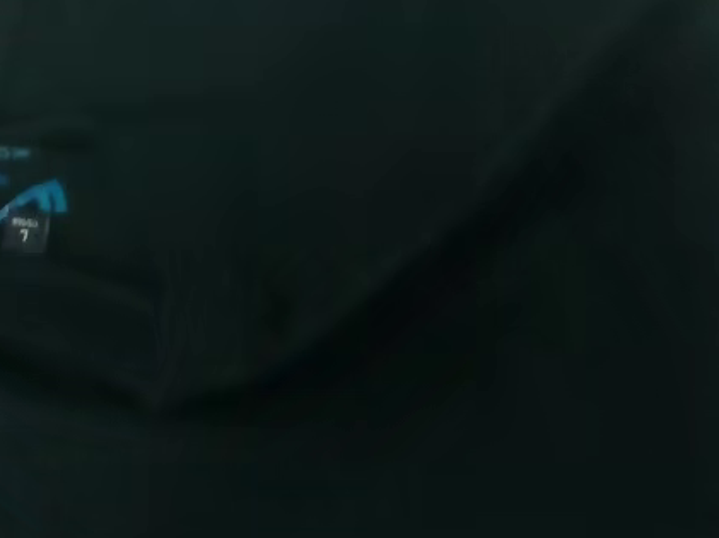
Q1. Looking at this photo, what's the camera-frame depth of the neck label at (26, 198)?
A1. 33.9cm

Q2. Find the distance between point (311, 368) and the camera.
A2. 27.4cm

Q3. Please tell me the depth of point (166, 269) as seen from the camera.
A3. 30.5cm

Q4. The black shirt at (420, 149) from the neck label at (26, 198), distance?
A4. 13.8cm

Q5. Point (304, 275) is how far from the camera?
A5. 28.4cm

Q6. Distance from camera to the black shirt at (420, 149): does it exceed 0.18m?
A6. yep

